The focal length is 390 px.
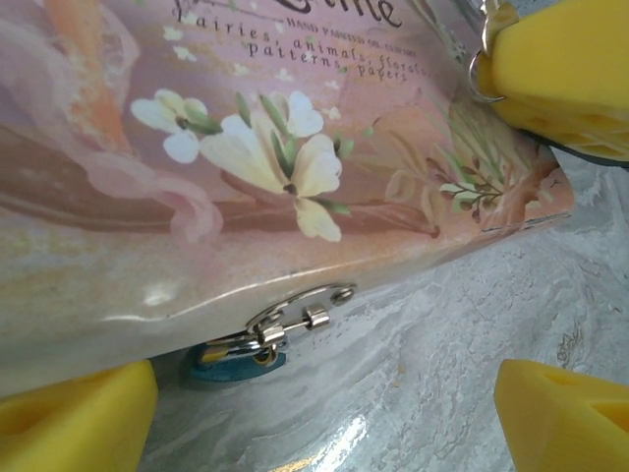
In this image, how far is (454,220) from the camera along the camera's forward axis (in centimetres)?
8.8

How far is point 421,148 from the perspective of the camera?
0.303 ft

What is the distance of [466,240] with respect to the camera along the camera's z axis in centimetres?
8.9

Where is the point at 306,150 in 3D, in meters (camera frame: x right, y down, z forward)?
(-0.002, -0.016, 0.072)

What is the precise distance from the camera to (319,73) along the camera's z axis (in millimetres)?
82

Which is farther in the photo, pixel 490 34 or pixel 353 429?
pixel 353 429

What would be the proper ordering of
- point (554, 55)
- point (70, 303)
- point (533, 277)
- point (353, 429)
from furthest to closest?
1. point (533, 277)
2. point (353, 429)
3. point (554, 55)
4. point (70, 303)

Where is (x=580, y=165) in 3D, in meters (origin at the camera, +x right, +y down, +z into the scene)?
(0.286, -0.078, 0.418)

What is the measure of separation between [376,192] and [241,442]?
0.096 metres

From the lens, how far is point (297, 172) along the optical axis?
6.9cm

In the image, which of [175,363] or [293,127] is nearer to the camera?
[293,127]

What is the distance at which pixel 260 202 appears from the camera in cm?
6.2

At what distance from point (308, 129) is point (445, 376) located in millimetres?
156

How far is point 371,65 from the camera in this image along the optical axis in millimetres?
94

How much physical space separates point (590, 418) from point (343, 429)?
10.0 cm

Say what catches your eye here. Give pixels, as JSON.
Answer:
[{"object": "silvery latch", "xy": [299, 320]}, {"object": "padlock", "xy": [232, 362]}]

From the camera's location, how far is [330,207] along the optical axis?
0.070m

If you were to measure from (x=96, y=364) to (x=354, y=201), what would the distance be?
5.2 centimetres
